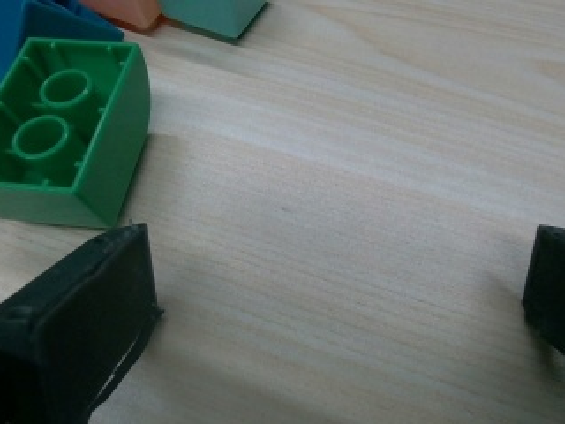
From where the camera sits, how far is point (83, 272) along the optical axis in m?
0.06

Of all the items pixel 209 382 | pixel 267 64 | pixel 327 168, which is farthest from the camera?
pixel 267 64

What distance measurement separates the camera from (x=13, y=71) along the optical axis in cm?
10.7

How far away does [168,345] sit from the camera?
0.10 meters

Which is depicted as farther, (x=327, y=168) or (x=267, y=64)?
(x=267, y=64)

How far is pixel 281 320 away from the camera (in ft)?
0.31

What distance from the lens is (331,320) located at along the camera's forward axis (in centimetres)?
9.5

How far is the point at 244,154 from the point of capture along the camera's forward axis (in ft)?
0.39

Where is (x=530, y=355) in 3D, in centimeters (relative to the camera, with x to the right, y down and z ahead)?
(6.0, 3.5, 8.8)

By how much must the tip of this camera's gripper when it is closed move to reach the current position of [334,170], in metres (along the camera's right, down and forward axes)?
(0.000, -0.019, 0.003)

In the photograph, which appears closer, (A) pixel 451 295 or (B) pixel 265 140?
(A) pixel 451 295

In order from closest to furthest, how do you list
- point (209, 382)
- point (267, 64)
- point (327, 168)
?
1. point (209, 382)
2. point (327, 168)
3. point (267, 64)

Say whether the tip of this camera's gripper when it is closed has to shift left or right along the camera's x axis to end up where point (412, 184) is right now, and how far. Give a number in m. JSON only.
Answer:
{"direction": "right", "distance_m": 0.023}

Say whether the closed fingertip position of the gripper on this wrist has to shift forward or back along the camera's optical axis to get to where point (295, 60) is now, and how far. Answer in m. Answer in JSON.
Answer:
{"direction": "forward", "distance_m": 0.025}

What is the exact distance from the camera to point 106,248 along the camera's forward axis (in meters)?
0.07

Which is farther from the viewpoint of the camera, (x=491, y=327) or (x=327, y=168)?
(x=327, y=168)

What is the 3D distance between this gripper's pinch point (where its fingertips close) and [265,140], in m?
0.04

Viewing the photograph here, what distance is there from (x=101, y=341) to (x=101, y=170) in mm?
47

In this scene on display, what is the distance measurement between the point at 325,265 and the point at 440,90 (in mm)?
74

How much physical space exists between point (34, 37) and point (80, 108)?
28mm

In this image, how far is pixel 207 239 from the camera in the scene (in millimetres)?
107

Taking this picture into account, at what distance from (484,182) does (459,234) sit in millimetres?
20

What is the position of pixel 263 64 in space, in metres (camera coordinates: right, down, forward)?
(-0.006, -0.052, 0.137)

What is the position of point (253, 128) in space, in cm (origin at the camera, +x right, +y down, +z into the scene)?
(-0.9, -2.7, 12.4)

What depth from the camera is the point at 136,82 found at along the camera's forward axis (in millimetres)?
111

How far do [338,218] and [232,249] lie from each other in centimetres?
3.1
